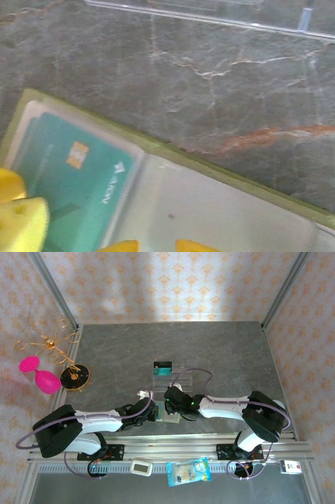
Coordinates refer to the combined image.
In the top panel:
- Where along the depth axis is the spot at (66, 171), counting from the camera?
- The range from the camera to the spot at (66, 171) is 138 millimeters.
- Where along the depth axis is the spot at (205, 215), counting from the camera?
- The range from the camera to the spot at (205, 215) is 114 millimeters.
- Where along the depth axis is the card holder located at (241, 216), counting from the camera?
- The range from the camera to the card holder located at (241, 216) is 112 millimeters.
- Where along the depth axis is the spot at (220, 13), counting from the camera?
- The range from the camera to the spot at (220, 13) is 131 millimeters.
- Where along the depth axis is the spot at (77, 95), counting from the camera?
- The range from the camera to the spot at (77, 95) is 147 millimeters.
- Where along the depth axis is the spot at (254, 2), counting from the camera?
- The range from the camera to the spot at (254, 2) is 127 millimeters.
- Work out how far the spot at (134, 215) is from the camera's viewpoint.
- The estimated depth of the spot at (134, 215) from the camera is 122 millimeters.
